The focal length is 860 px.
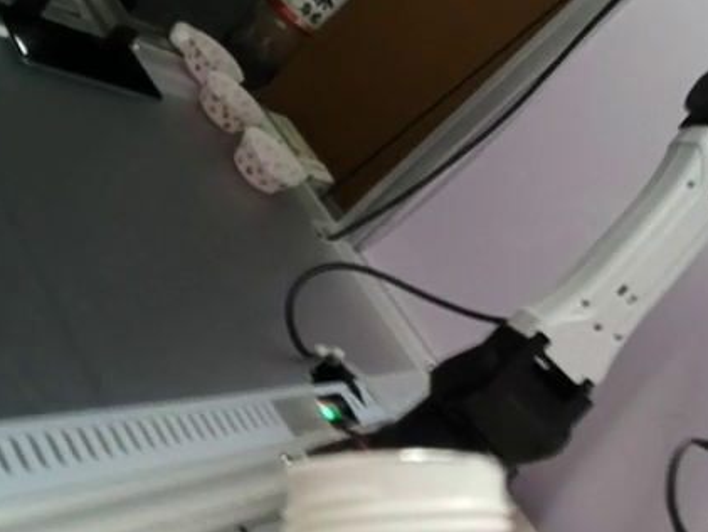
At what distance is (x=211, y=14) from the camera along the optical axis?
10.745ft

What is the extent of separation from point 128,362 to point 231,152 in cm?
39.0

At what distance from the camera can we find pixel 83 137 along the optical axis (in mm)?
639

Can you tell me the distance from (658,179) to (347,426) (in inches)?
11.34

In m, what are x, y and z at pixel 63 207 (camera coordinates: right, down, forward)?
(-0.193, -0.038, 0.554)

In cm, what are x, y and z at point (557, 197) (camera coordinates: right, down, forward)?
(19.4, -6.5, 80.1)

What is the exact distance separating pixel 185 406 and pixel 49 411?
4.16 inches

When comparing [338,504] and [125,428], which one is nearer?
[338,504]

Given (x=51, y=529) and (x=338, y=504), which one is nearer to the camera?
(x=338, y=504)

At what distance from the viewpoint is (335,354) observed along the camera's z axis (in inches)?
27.80

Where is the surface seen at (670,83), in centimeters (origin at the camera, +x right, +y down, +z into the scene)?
(29.3, -16.9, 75.5)

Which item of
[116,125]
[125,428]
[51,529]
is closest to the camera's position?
[51,529]

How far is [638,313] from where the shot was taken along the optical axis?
55.3cm

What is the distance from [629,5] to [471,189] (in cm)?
23.5

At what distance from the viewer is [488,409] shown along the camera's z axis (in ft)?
1.803

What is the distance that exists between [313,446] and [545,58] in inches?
17.26

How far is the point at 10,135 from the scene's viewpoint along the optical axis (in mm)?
562

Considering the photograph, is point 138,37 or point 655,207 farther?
point 138,37

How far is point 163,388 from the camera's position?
1.658 ft

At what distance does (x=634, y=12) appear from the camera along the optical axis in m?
0.771

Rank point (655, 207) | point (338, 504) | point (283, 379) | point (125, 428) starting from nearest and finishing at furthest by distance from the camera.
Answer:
point (338, 504), point (125, 428), point (655, 207), point (283, 379)

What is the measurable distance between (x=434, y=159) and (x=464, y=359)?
0.316 m

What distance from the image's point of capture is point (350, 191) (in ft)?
3.063
